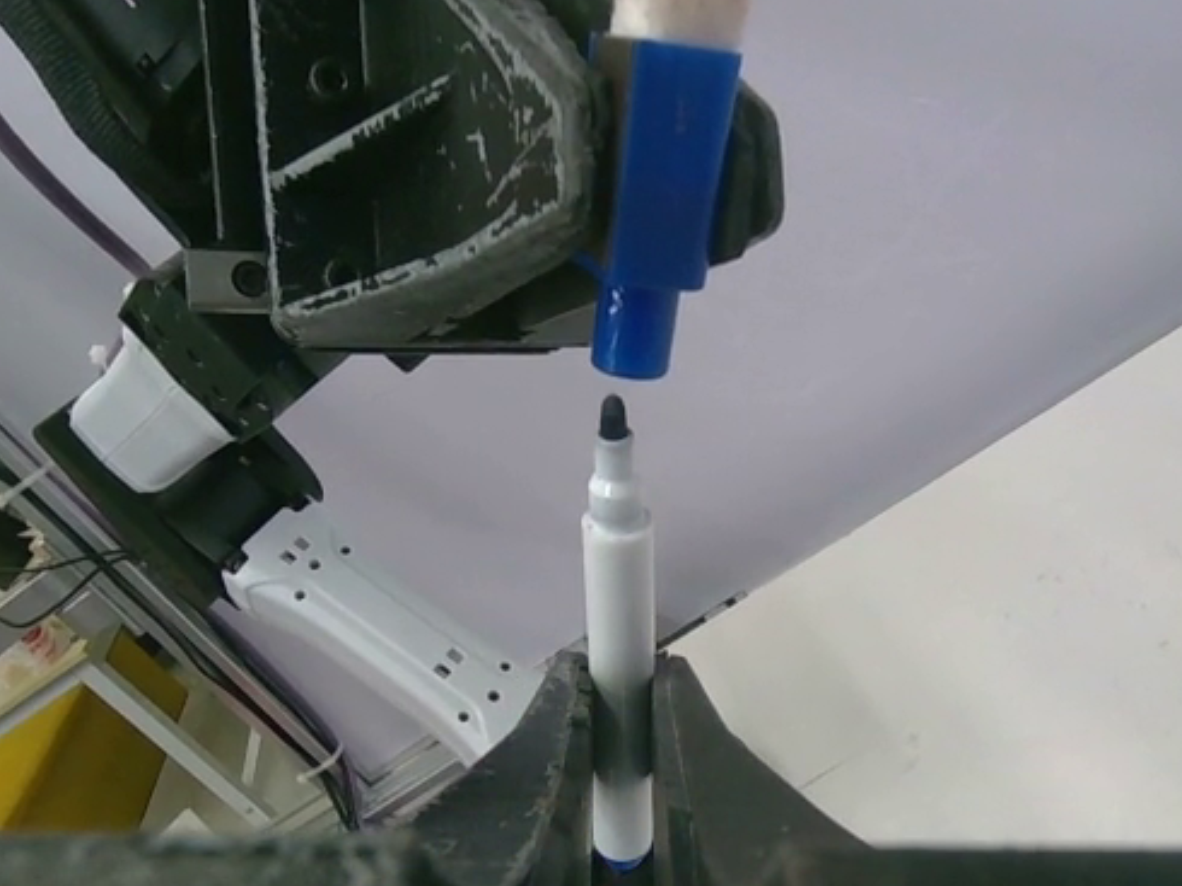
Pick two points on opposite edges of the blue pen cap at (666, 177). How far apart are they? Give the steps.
Physical size ≈ 3.2 cm
Endpoints: (663, 376), (668, 45)
Size in pixels = √((668 - 663)² + (376 - 45)²) = 331 px
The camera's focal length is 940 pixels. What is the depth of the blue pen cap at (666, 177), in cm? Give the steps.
Distance from the camera = focal length × physical size / size in pixels = 940 × 3.2 / 331 = 9.1 cm
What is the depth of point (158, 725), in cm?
190.2
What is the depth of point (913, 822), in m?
0.513
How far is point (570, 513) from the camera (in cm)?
77.8
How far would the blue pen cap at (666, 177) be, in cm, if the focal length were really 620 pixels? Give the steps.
Distance from the camera = focal length × physical size / size in pixels = 620 × 3.2 / 331 = 6.0 cm
